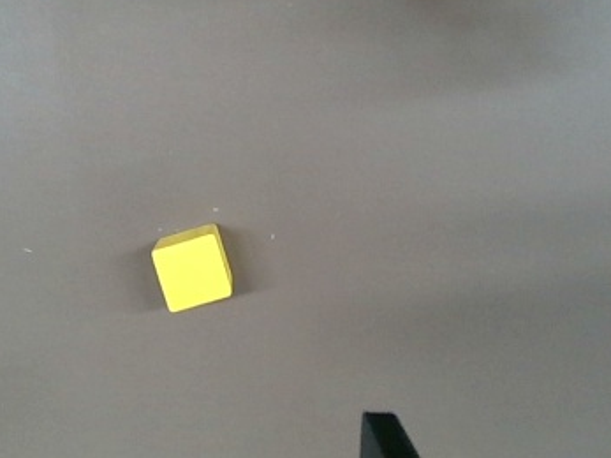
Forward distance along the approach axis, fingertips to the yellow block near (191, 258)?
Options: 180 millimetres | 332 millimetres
332 millimetres
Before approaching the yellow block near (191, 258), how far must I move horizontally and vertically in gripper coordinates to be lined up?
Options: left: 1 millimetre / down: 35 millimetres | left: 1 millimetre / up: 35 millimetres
left: 1 millimetre / down: 35 millimetres
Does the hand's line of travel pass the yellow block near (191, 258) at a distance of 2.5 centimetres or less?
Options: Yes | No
No
